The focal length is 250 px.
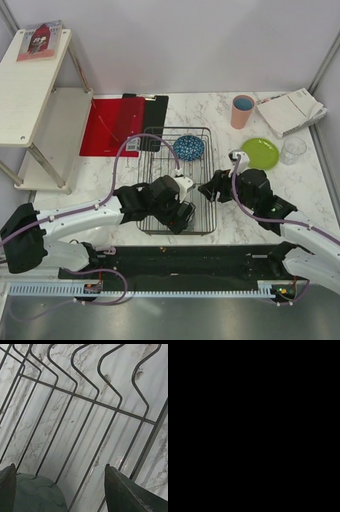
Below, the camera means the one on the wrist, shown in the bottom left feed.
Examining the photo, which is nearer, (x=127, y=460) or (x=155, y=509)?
(x=155, y=509)

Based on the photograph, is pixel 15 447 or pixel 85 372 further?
pixel 15 447

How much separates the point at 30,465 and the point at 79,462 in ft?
0.240

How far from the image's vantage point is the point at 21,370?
37.7 centimetres

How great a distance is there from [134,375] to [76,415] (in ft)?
0.273

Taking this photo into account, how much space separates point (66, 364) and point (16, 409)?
99 mm

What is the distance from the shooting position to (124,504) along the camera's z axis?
0.336 ft

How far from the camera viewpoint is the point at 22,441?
343 mm

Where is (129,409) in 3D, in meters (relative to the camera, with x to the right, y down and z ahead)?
(0.051, -0.021, 0.286)

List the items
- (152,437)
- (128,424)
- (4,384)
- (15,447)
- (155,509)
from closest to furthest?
(155,509) → (152,437) → (128,424) → (15,447) → (4,384)

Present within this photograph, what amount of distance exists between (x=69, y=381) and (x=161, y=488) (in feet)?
0.577

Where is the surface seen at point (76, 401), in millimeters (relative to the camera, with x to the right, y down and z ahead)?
(-11, -33, 319)

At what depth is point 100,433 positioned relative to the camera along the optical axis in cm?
29.4

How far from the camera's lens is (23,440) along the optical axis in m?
0.342

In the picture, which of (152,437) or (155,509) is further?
(152,437)

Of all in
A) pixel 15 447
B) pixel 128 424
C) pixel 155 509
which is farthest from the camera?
pixel 15 447

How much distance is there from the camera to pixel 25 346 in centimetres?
38.6

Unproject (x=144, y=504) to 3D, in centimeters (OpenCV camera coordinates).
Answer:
(2.2, 2.7, 9.0)

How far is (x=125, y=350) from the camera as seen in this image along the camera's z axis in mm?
307

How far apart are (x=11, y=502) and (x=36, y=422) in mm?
217

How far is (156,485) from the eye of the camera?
0.253m

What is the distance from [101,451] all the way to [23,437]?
122 mm

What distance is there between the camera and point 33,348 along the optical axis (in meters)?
0.377
